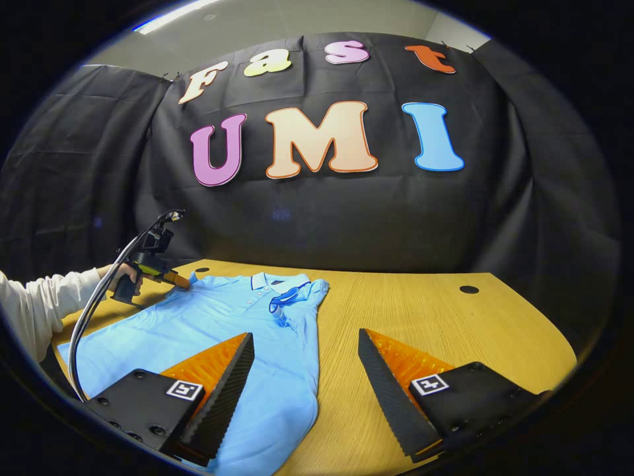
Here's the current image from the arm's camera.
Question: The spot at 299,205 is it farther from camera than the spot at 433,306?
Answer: yes

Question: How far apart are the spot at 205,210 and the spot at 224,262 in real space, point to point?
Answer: That's roughly 255 mm.

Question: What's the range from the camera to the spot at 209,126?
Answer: Approximately 688 mm.

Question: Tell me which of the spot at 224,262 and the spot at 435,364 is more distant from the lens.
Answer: The spot at 224,262 is further away.

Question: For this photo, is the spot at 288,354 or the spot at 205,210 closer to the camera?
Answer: the spot at 288,354

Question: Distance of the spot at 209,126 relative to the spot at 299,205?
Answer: About 575 mm.

